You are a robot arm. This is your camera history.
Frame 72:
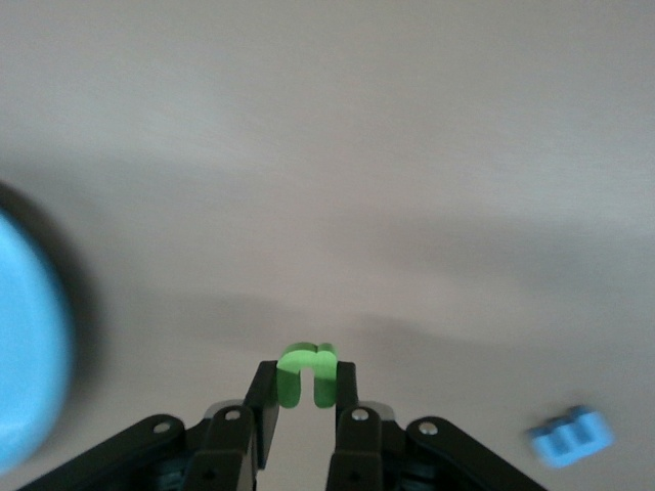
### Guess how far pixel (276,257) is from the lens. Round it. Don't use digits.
Twenty-three centimetres

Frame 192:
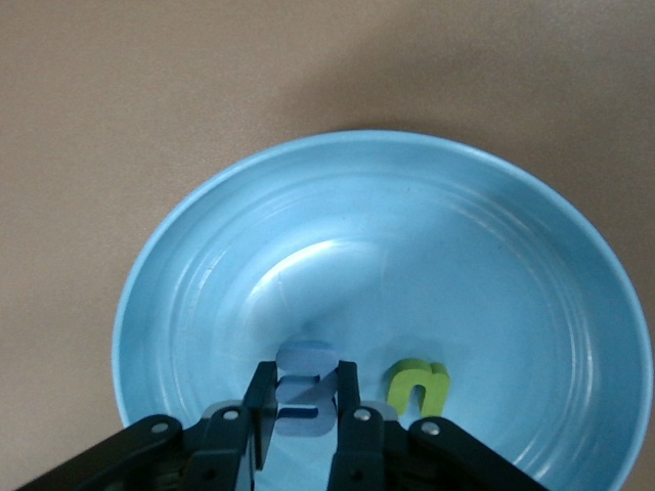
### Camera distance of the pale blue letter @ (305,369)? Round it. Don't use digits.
Sixteen centimetres

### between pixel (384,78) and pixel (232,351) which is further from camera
Pixel (232,351)

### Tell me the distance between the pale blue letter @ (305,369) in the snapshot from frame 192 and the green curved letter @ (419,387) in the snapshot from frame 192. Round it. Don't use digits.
Five centimetres

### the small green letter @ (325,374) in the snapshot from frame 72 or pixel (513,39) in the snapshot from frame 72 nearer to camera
The small green letter @ (325,374) in the snapshot from frame 72

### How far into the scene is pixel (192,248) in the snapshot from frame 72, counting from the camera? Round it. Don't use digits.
Twenty-three centimetres

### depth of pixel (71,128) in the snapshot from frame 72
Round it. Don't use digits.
Twenty-three centimetres

